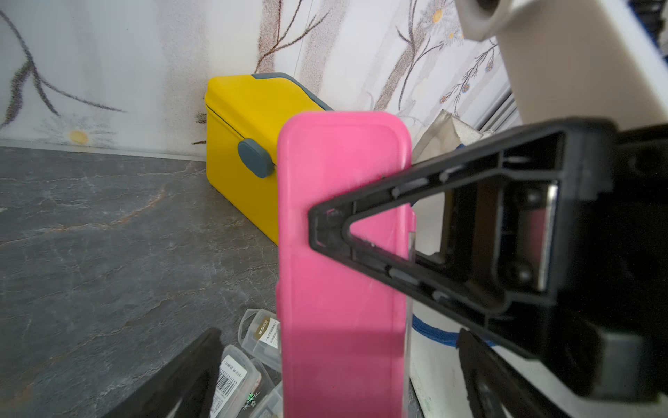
Looking at this frame, should the TCP go left to align with the white label at 233,373?

Yep

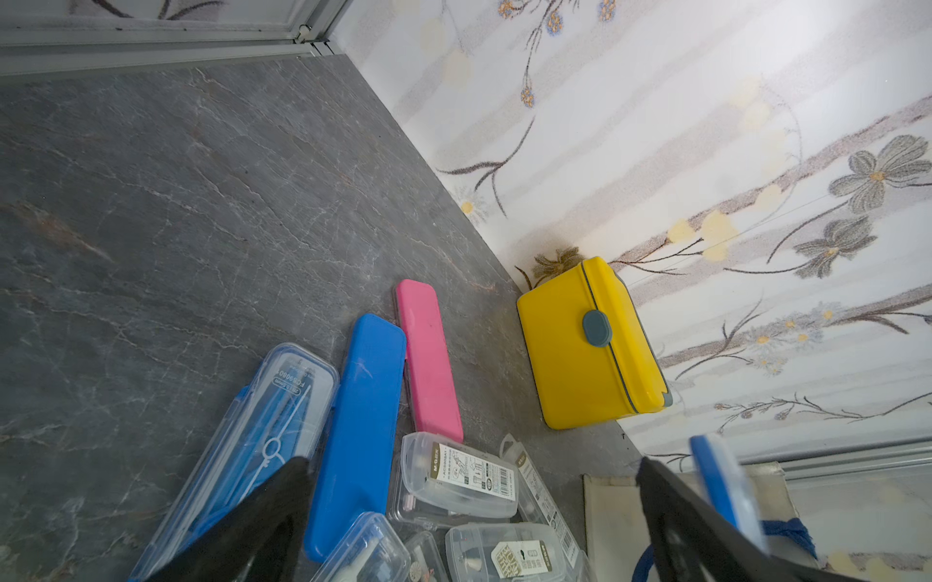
Looking at this frame, should the TCP go left to align with the blue case at 351,492?

Yep

